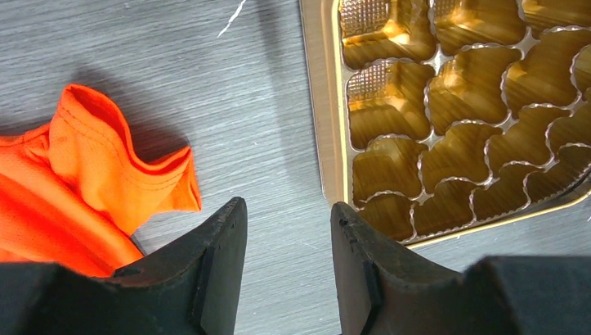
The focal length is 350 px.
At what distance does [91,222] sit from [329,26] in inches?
7.32

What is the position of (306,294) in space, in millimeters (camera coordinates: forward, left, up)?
(355, -11, -127)

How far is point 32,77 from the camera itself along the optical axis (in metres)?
0.178

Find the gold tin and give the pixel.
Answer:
[319,110]

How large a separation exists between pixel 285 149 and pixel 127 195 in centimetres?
10.1

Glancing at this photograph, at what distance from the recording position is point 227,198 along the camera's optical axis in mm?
256

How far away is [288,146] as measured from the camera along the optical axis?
0.783 ft

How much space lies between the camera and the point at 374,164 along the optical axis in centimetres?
23.0

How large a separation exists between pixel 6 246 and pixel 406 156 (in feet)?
0.782

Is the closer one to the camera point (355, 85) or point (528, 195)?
point (355, 85)

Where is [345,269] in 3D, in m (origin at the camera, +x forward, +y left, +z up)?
(0.103, -0.014, -0.029)

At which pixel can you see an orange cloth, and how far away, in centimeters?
(69,177), 20.3 centimeters

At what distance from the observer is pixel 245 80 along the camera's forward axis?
0.204 m

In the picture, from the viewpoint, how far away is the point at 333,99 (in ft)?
0.544

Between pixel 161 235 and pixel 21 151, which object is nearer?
pixel 21 151

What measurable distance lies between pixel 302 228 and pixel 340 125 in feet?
0.473

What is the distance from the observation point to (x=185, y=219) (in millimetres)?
260

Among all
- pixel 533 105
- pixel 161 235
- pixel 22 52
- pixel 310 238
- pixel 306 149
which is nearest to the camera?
pixel 22 52

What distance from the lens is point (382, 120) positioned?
0.200 m
